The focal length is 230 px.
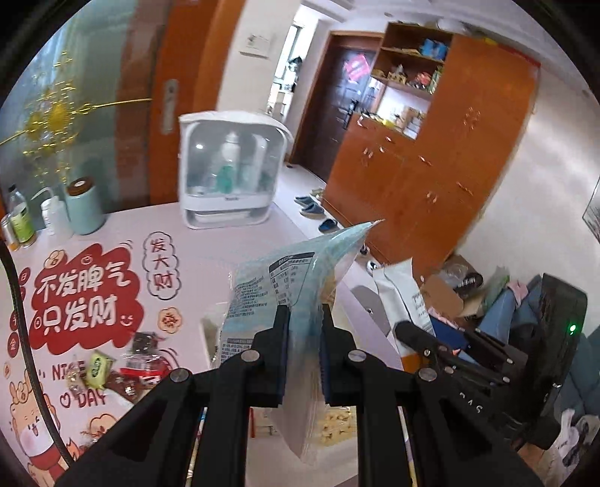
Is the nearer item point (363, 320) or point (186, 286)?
point (186, 286)

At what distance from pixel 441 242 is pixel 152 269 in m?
1.672

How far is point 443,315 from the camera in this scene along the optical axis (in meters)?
1.258

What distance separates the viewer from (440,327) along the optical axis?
175 millimetres

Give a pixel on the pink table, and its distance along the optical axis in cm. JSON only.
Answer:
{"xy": [210, 247], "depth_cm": 53.9}

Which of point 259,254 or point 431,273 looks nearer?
point 259,254

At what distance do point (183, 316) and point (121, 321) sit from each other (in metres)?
0.130

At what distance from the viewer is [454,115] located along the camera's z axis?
1079 mm

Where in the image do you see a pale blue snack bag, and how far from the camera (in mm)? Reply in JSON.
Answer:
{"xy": [293, 285], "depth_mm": 125}

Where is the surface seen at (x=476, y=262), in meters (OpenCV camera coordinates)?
(1.409, 0.070, 1.426)

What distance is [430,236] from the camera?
1.489 meters

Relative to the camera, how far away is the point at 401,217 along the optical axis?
1.670m

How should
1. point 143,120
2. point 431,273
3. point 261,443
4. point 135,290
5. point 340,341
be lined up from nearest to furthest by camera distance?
point 340,341, point 261,443, point 135,290, point 143,120, point 431,273

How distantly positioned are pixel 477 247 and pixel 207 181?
1.857 metres

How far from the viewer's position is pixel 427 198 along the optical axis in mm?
1449

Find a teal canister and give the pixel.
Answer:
(84, 206)

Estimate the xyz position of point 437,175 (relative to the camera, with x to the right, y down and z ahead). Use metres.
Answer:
(0.978, -0.551, 1.337)

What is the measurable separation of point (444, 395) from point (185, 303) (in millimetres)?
451

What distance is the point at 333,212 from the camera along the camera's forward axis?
2.288m

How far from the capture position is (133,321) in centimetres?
33.8
